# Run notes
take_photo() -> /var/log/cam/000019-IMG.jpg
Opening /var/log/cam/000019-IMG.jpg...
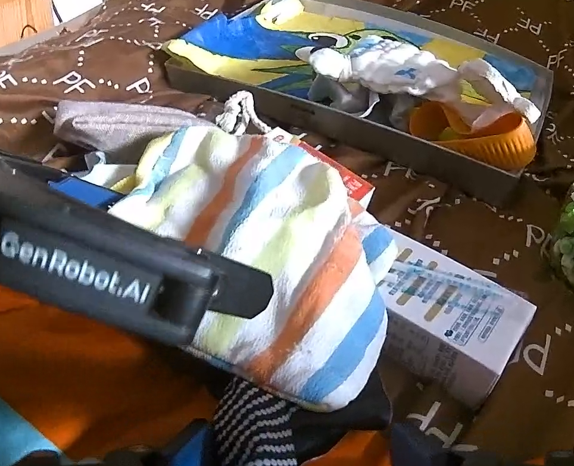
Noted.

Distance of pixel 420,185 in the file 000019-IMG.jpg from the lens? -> Approx. 12.3 inches
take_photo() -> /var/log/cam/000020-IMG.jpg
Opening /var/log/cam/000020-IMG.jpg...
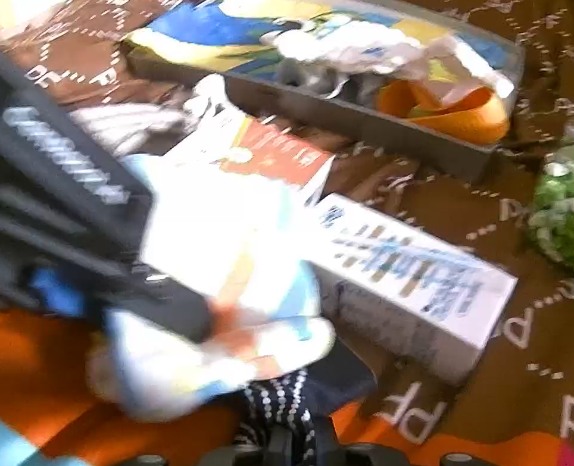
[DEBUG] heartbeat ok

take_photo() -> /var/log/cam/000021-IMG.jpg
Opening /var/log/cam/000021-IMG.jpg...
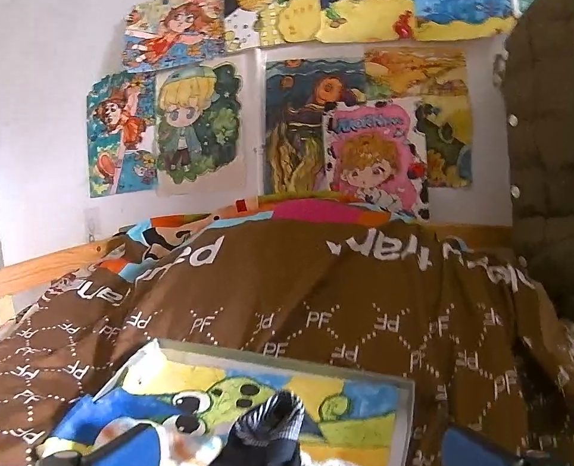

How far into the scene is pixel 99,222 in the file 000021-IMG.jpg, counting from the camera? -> Approx. 50.0 inches
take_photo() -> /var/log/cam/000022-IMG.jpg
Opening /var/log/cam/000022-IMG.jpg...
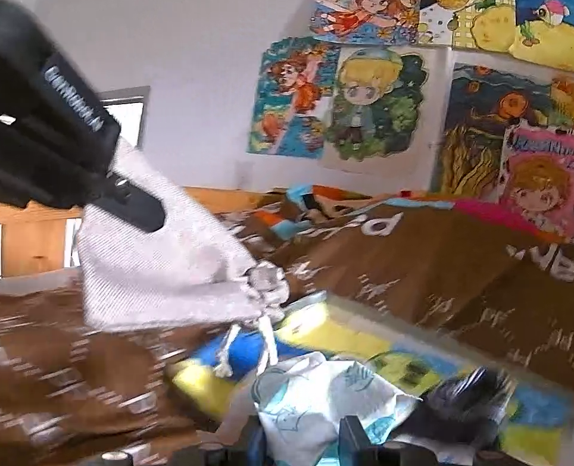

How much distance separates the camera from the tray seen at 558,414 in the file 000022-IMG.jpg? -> Approx. 14.6 inches
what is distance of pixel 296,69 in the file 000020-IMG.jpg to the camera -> Approx. 14.7 inches
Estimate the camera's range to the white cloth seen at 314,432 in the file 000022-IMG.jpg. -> Approx. 4.8 inches
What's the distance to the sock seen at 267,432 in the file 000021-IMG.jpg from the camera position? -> Approx. 13.4 inches
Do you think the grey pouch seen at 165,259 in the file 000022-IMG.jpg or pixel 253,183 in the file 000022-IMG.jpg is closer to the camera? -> The grey pouch seen at 165,259 in the file 000022-IMG.jpg
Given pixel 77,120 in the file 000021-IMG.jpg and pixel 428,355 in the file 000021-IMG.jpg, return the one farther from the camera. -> Pixel 77,120 in the file 000021-IMG.jpg
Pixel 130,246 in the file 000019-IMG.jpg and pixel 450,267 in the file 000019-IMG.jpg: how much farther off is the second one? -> Approx. 5.1 inches
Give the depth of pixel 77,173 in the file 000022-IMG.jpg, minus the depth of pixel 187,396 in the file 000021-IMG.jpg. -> -13.5 inches
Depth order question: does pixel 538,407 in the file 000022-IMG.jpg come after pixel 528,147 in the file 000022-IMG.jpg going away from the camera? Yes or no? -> No
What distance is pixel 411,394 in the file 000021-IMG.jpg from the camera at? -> Approx. 17.5 inches
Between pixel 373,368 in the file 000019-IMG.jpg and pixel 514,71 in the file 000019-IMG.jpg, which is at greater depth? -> Pixel 514,71 in the file 000019-IMG.jpg
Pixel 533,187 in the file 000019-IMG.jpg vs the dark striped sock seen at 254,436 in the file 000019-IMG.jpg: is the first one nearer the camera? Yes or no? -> No
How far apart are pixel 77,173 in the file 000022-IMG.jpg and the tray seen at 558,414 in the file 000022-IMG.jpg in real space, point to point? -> Approx. 18.6 inches
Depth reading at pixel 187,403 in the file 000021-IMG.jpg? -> Approx. 19.4 inches
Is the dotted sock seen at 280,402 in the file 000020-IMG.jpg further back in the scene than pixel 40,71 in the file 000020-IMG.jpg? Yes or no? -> No
